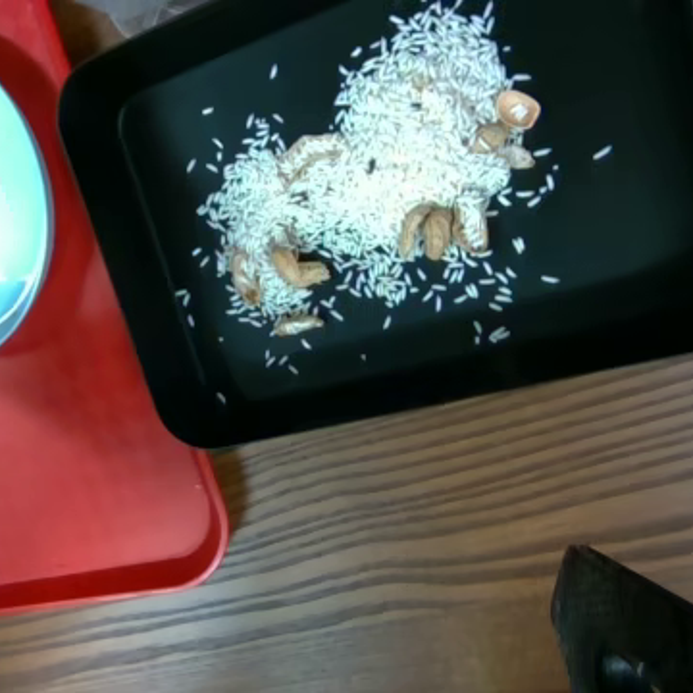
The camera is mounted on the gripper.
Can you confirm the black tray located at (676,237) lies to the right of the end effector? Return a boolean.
true
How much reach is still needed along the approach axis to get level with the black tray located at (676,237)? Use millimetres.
183
